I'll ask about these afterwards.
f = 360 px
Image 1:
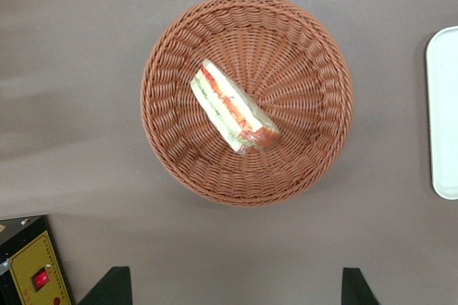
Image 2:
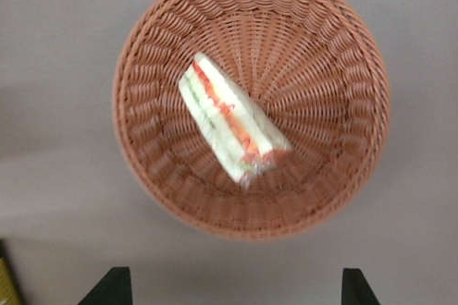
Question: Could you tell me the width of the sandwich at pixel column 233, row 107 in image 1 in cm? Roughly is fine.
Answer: 6 centimeters

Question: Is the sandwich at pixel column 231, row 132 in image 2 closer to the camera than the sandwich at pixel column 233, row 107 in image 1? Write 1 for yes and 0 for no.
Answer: 1

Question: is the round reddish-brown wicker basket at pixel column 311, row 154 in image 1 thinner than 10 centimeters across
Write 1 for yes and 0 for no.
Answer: 0

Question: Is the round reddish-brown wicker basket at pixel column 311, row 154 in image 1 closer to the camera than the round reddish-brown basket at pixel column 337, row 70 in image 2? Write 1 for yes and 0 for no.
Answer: 0

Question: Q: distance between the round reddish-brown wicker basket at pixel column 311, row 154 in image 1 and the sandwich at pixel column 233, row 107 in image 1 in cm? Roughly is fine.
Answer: 15 centimeters

